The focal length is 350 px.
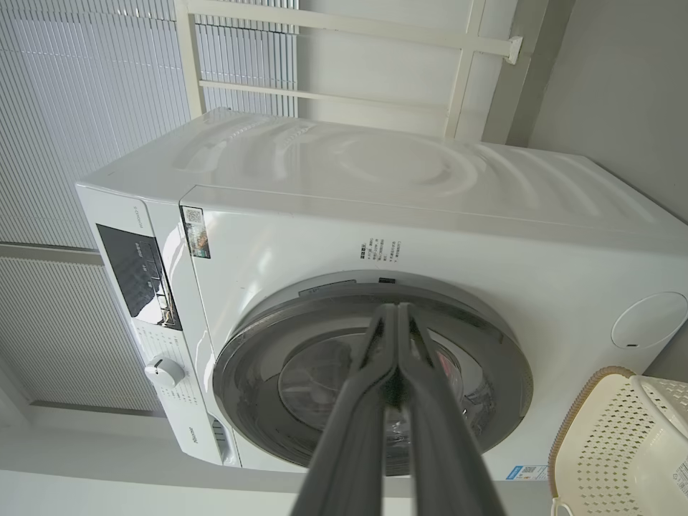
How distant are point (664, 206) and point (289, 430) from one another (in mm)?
746

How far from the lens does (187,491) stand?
1.900 metres

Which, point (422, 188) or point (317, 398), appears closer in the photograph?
point (422, 188)

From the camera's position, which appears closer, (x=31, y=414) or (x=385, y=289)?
(x=385, y=289)

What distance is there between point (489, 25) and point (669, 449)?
125.6 cm

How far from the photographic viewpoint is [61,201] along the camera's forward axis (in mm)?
1593

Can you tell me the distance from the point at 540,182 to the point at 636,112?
28.2 centimetres

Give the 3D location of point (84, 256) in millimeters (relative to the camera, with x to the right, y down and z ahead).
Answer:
(-1181, -4, 1717)

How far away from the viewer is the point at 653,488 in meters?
0.472

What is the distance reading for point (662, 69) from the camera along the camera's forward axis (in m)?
0.574

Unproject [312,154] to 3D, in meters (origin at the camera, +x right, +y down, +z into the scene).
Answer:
(-0.051, -0.167, 0.593)

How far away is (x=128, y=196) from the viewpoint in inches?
17.03

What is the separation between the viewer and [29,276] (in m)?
1.814

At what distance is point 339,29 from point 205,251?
0.990 m

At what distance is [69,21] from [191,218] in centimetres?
128.2

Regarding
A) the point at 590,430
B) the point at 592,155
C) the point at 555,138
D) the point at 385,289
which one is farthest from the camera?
the point at 555,138

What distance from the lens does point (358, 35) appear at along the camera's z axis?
1184 millimetres

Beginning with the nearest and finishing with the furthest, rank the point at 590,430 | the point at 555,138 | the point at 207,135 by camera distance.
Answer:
the point at 590,430
the point at 207,135
the point at 555,138

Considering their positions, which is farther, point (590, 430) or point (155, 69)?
point (155, 69)

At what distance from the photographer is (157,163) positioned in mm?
510

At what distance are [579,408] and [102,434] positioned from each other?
264.0 centimetres

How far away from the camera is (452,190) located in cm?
51.1

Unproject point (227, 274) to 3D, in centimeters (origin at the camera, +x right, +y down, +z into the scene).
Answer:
(-14.9, 2.1, 46.7)
